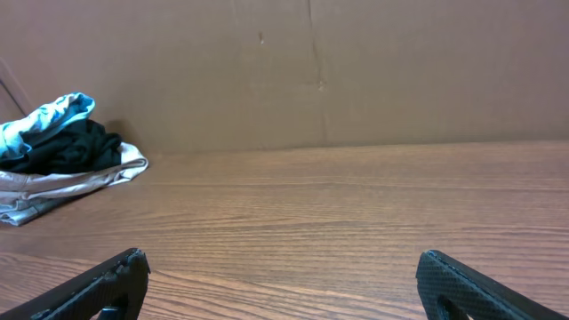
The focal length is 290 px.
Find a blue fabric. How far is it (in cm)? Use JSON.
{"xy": [24, 132], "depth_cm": 51.8}
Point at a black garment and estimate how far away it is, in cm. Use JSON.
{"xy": [80, 150], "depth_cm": 57.0}
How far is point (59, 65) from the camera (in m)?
0.71
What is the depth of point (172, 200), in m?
0.53
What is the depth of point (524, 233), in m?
0.33
